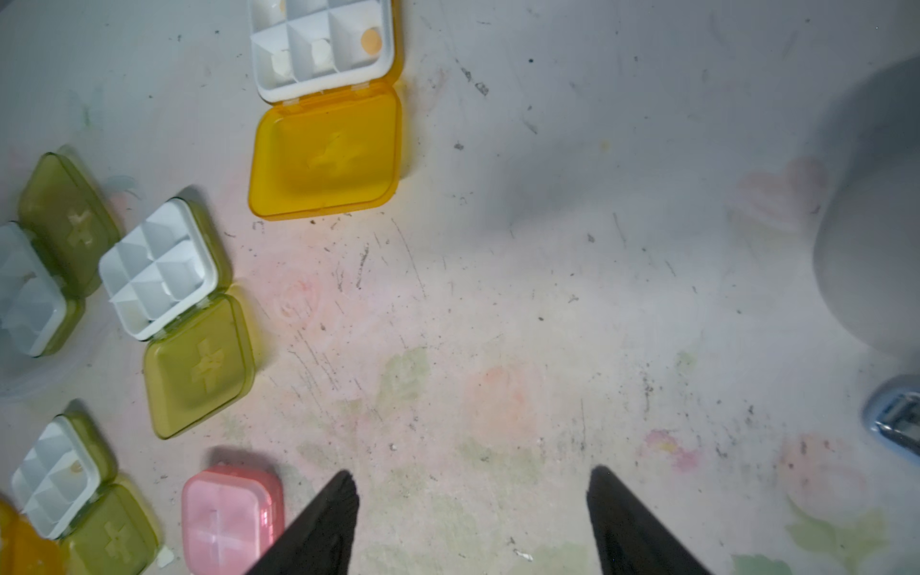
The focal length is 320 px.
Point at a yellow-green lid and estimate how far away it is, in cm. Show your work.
Location: (199, 364)
Opposite edges: (171, 326), (220, 407)
Apparent size = √((220 − 171)² + (407 − 326)²) = 95 px
Real size ≈ 7.0 cm
Depth = focal length × real size / apparent size = 320 × 7.0 / 95 = 23.6 cm
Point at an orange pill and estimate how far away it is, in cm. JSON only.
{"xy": [372, 42], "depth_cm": 18.5}
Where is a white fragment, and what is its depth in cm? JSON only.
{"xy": [164, 549], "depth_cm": 26.7}
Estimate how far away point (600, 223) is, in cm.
17.7
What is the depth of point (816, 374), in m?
0.16
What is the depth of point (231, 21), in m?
0.23
